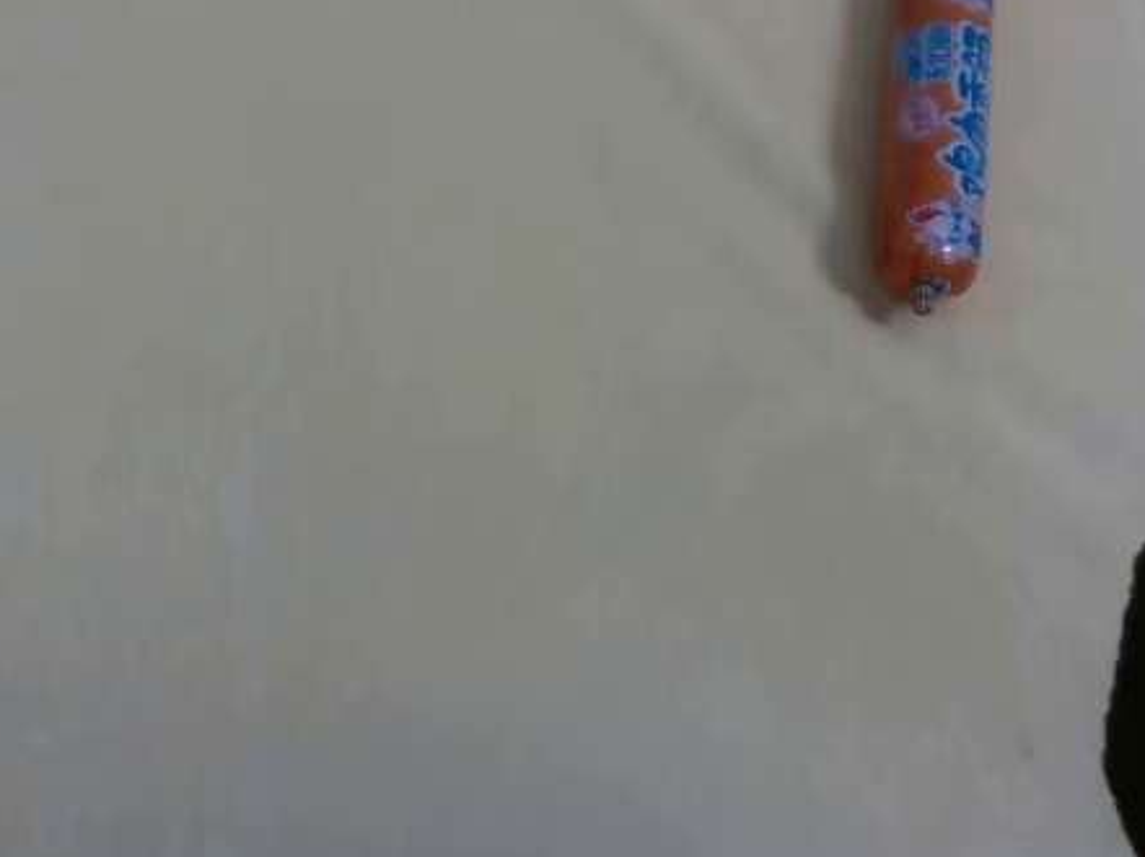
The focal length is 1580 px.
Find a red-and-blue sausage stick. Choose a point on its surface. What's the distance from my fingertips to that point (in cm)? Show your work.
Where the fingertips would meet: pixel (467, 677), depth: about 12.0 cm
Red-and-blue sausage stick: pixel (949, 76), depth: about 43.6 cm
Ahead = object depth - fingertip depth = 43.6 - 12.0 = 31.6 cm
Right of the fingertips: about 14.2 cm
Down from the fingertips: about -9.2 cm
Distance = sqrt(ahead^2 + right^2 + down^2) = sqrt(31.6^2 + 14.2^2 + (-9.2)^2) = 35.8 cm
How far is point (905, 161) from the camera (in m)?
0.427
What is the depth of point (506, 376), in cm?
41.0
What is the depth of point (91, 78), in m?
0.461
